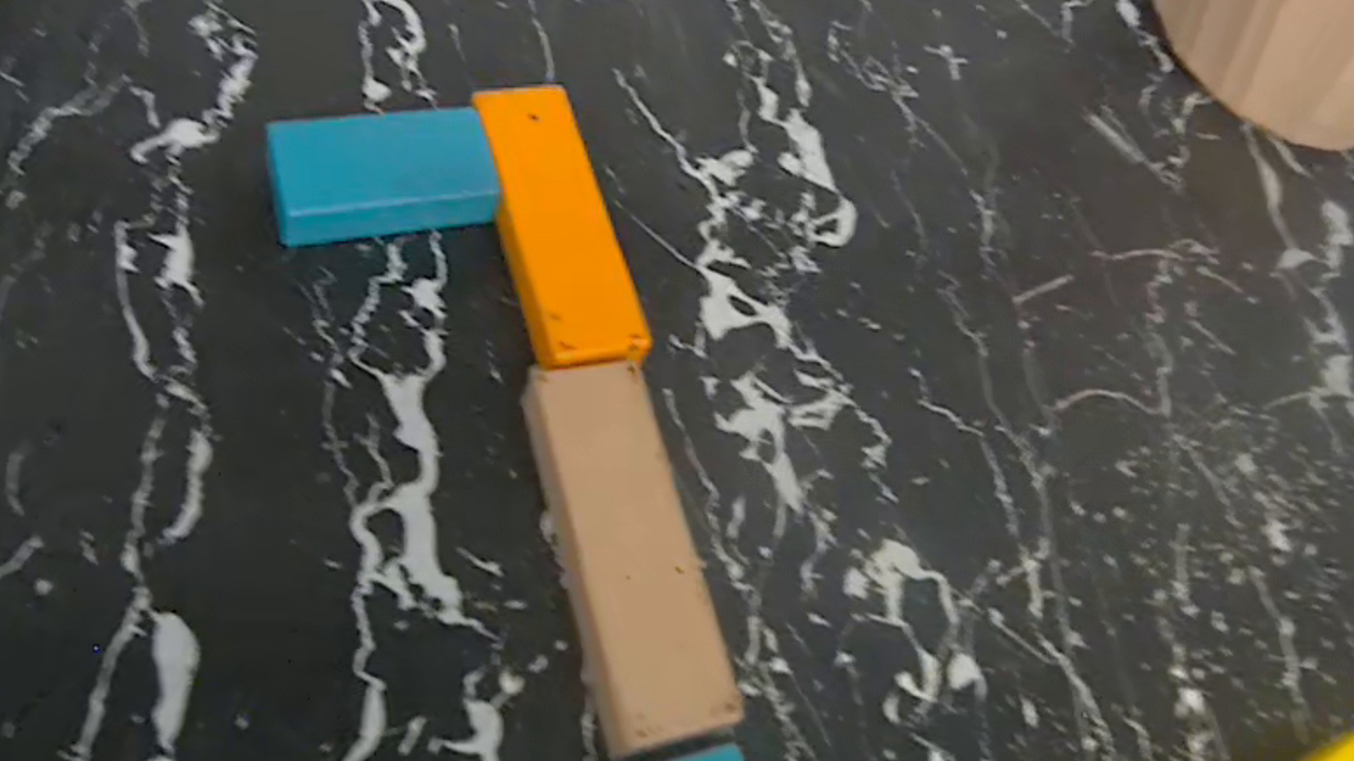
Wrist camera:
**Question:** How broad is the small tan block at x=665, y=688 (centimeters)? Digits only.
**Answer:** 3.2

**Question:** Of the orange block at x=583, y=315 and the small tan block at x=665, y=688, which lies nearer to the camera?
**Answer:** small tan block

**Question:** What's the biggest dimension of the small tan block at x=665, y=688 (centimeters)? Digits only.
**Answer:** 8.9

**Question:** Please estimate how far the orange block at x=583, y=315 lies from the small tan block at x=665, y=688. Measure in centimeters. Digits only.
**Answer:** 9.4

